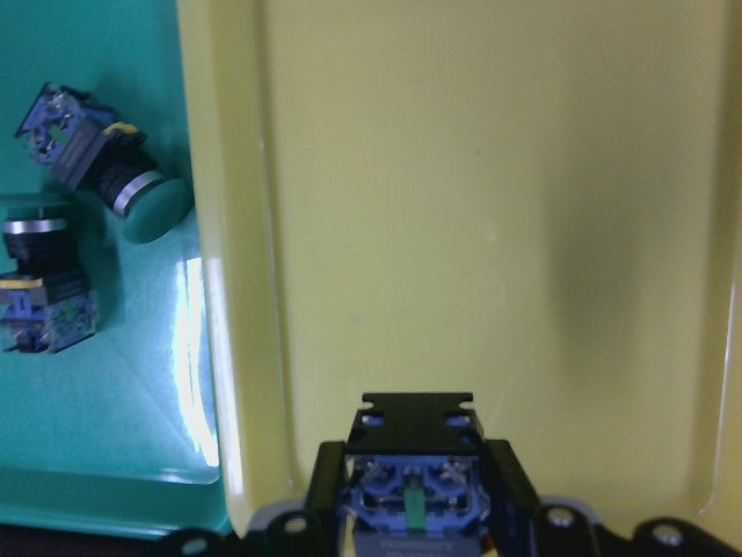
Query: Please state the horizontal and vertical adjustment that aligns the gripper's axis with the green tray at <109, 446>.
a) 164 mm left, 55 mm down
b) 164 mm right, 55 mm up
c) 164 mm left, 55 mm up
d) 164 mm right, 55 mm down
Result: a) 164 mm left, 55 mm down
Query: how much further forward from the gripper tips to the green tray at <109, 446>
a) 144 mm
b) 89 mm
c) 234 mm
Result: a) 144 mm
